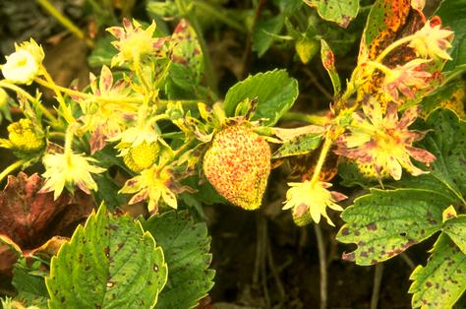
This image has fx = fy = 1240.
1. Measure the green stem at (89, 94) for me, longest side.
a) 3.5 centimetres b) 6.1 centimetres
a
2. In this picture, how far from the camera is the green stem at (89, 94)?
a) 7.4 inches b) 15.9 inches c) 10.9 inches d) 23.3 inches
b
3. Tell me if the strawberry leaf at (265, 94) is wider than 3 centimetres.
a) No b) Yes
a
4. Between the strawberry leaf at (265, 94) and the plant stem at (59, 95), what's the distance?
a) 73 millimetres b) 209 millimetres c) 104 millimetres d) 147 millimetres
a
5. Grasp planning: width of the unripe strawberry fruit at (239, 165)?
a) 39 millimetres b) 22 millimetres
b
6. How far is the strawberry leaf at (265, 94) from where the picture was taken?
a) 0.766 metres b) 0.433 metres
b
